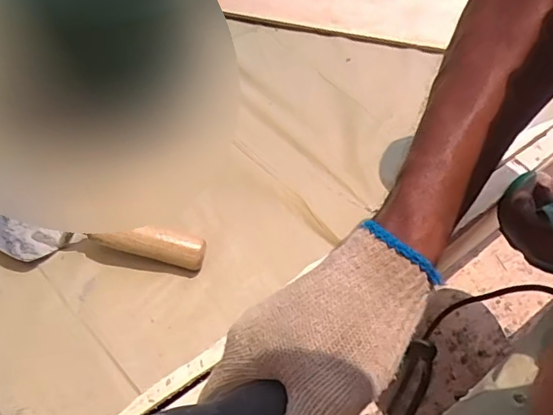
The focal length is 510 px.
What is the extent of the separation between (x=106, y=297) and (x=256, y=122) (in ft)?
0.98

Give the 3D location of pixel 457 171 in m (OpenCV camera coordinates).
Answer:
(0.099, -0.020, 0.283)

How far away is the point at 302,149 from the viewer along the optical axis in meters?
0.65

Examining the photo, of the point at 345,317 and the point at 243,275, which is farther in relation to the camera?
the point at 243,275

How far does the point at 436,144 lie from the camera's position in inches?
11.47

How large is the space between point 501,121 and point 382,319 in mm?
136

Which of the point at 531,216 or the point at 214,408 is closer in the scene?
the point at 214,408

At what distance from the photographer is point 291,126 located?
0.67 m

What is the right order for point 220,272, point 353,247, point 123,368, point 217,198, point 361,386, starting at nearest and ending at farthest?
1. point 361,386
2. point 353,247
3. point 123,368
4. point 220,272
5. point 217,198

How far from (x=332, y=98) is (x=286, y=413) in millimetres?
515

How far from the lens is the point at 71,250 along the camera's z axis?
51.8 cm

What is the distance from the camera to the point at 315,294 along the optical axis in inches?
10.71

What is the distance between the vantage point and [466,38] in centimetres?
31.6

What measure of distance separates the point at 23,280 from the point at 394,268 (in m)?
0.39

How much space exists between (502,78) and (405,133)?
375 mm

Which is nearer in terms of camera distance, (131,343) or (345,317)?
(345,317)

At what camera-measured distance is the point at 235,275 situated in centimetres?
53.1

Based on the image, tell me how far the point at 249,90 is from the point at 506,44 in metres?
0.44

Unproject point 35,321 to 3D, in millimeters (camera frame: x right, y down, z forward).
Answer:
(-227, 107, 473)

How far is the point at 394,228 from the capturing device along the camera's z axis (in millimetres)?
276

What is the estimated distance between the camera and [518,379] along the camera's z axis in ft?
1.60

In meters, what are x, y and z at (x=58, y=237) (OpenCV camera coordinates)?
(-0.225, 0.031, 0.518)

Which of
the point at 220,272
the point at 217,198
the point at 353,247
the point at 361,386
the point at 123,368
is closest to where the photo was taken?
the point at 361,386
